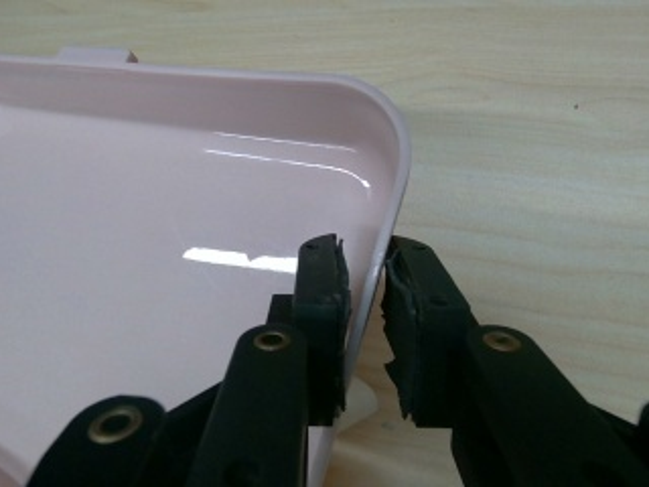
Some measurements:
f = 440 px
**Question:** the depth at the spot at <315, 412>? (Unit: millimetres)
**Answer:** Around 80 mm

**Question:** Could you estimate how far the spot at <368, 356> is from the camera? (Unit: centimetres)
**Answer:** Around 19.4 cm

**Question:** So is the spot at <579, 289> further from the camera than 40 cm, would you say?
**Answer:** No

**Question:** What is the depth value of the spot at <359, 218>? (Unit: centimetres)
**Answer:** Around 15.8 cm

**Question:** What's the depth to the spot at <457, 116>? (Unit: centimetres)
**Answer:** Around 20.6 cm

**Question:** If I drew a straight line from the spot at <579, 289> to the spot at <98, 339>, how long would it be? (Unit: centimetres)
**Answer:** Around 18.9 cm

